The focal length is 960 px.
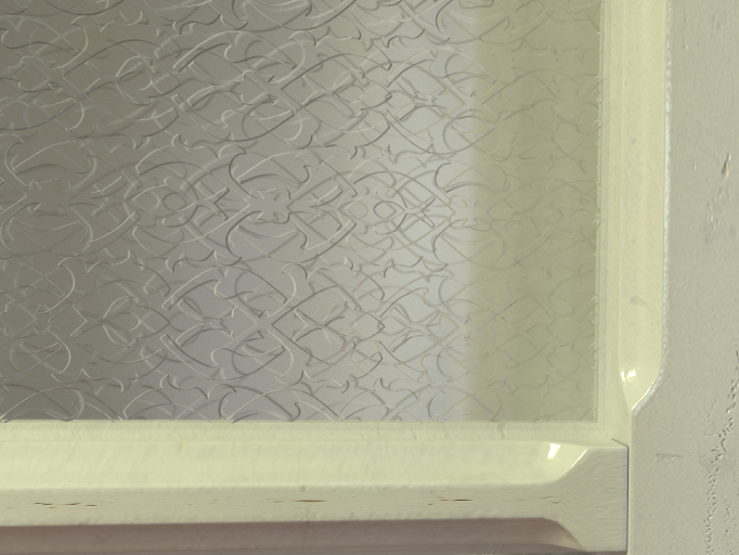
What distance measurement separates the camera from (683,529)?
297mm

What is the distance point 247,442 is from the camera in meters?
0.29

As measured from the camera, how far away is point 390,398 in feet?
0.99

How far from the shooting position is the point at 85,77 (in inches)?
11.4

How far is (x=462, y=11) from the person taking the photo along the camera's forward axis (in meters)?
0.30

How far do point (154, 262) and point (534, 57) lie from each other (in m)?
0.14

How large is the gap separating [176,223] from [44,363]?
55mm

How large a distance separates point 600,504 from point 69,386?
0.16 meters

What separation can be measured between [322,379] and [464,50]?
0.11 metres

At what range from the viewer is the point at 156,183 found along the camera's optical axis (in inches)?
11.6

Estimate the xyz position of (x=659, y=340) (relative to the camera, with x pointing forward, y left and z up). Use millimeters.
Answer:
(296, -90, -20)

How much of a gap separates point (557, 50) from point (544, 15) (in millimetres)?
12

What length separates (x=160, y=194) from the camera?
0.29 meters

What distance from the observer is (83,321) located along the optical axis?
0.29 m

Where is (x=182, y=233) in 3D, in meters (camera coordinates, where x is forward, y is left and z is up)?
(0.30, 0.06, 0.01)

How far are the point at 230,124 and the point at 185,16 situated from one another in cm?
4

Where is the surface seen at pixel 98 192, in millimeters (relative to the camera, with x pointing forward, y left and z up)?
(292, 81, 26)

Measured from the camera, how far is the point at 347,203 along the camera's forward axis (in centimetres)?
30
